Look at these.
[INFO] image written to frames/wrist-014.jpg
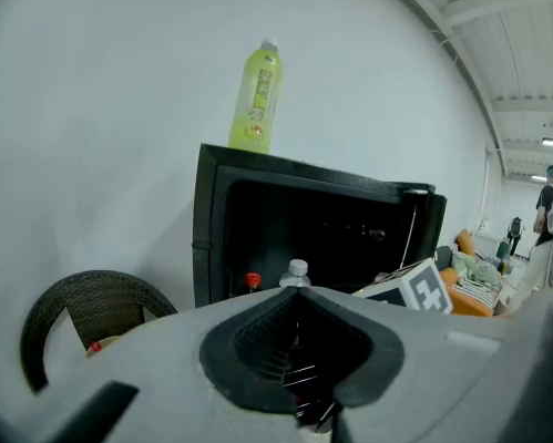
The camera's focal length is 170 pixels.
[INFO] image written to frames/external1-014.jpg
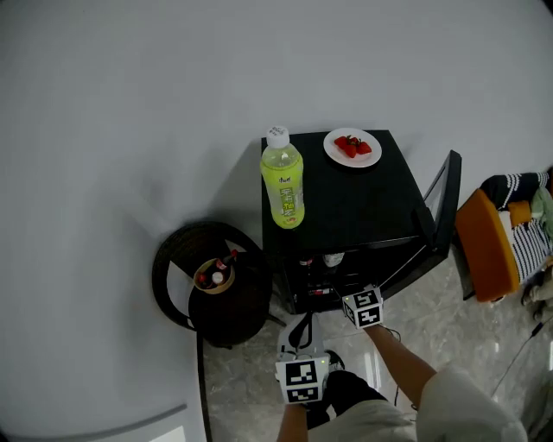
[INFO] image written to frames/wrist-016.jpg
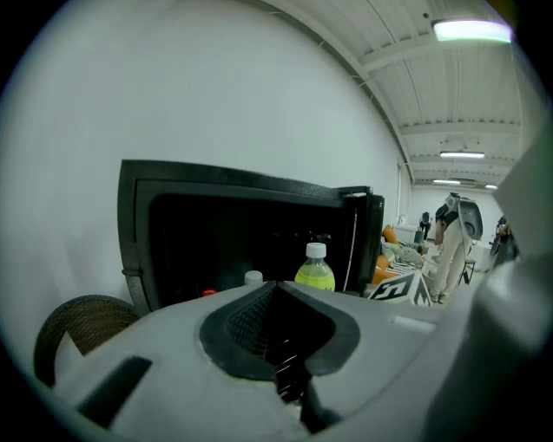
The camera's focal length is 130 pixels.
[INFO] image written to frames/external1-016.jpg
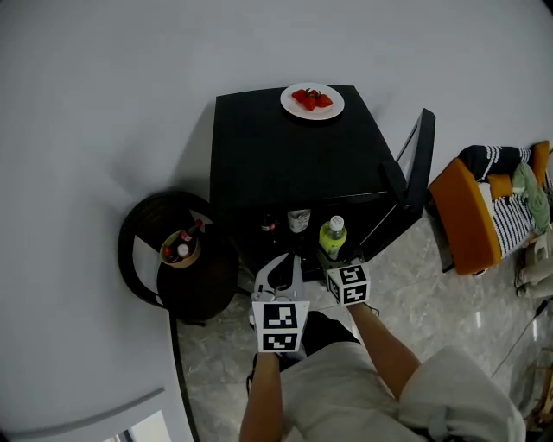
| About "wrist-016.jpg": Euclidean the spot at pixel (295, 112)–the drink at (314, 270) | 32.7 inches |
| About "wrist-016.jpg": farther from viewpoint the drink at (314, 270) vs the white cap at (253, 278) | The white cap |
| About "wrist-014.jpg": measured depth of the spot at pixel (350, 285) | 15.2 inches |
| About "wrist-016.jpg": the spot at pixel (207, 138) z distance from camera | 16.7 inches |
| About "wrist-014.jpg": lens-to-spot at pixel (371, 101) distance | 23.8 inches |
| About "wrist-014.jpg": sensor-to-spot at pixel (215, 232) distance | 7.4 inches |
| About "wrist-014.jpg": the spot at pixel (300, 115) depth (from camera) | 21.6 inches |
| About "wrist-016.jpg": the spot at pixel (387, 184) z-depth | 65.4 inches |
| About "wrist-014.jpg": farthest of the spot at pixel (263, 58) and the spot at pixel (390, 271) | The spot at pixel (390, 271) |
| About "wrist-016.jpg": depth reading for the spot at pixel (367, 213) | 9.0 inches |
